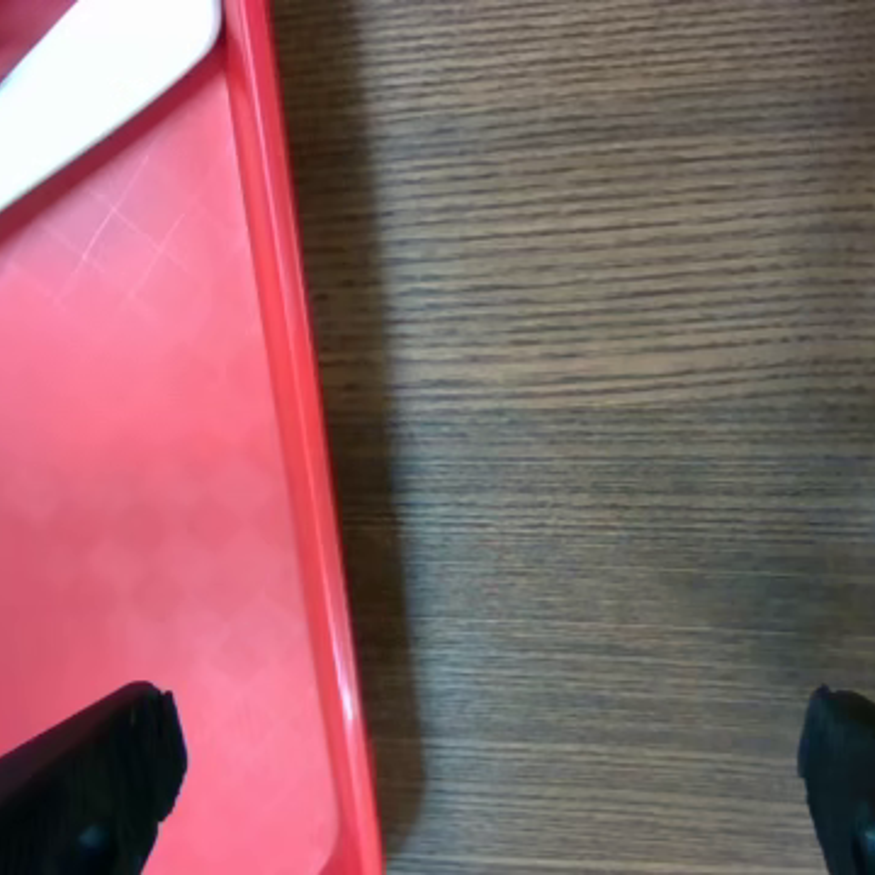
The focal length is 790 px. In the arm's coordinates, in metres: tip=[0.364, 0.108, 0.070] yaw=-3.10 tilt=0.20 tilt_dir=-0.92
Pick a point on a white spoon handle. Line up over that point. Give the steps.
White spoon handle: pixel (122, 47)
Where the gripper would land: (533, 499)
Error right in the image ≈ -0.076 m
Error up in the image ≈ 0.089 m
Image right, in the arm's axes = (cos(yaw), sin(yaw)) = (cos(-3.10), sin(-3.10)) = (-0.999, -0.042)
Image up, in the arm's axes = (-sin(yaw), cos(yaw)) = (0.042, -0.999)
Move = error right * image right + error up * image up = -0.076 * (-0.999, -0.042) + 0.089 * (0.042, -0.999) = (0.080, -0.086) m
Goal = tip + move = (0.364, 0.108) + (0.080, -0.086) = (0.444, 0.022) m
Length of the move = sqrt(0.080^2 + (-0.086)^2) = 0.117 m
Lined up before the move (within 0.02 m)? 0.117 >= 0.02, so no
